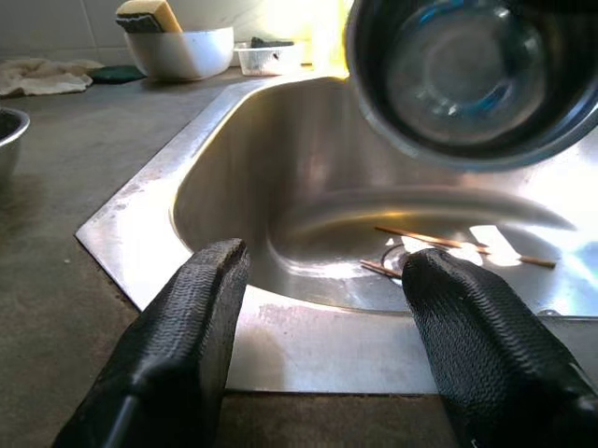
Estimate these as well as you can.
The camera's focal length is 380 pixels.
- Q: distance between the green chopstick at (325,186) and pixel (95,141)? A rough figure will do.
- I can't tell, because I don't see any green chopstick.
- How far from the camera would you say the thin chopstick at (460,245) is? A rough figure will do.
- 49 centimeters
